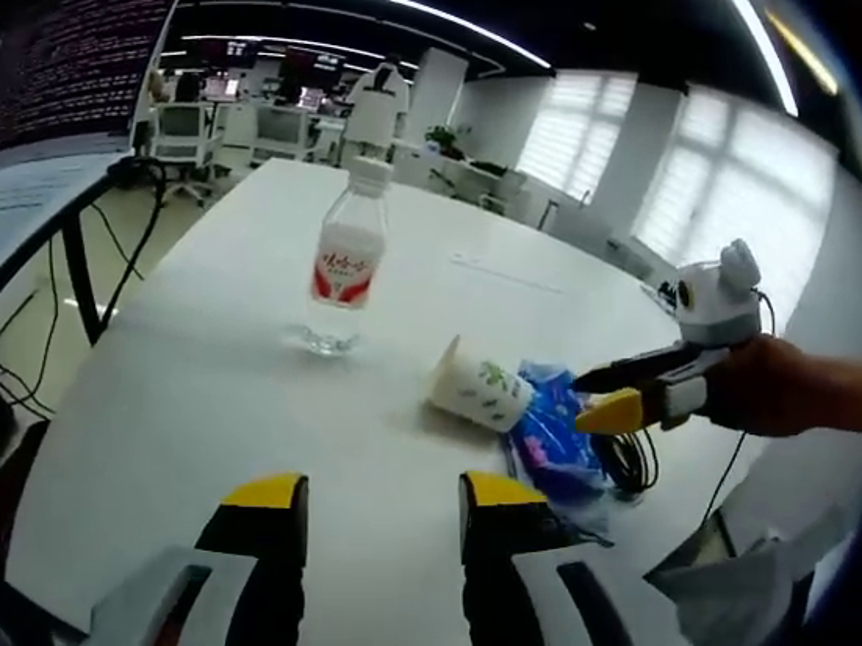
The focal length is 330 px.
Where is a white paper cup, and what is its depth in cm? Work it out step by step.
Location: (474, 388)
Edge pixels: (462, 416), (495, 365)
Size in the image = √((495 - 462)² + (416 - 365)²) = 61 px
True size ≈ 5.1 cm
Distance = focal length · true size / size in the image = 330 · 5.1 / 61 = 27.6 cm
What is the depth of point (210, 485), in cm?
18.1
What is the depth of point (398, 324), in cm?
38.9
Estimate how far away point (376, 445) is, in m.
0.249
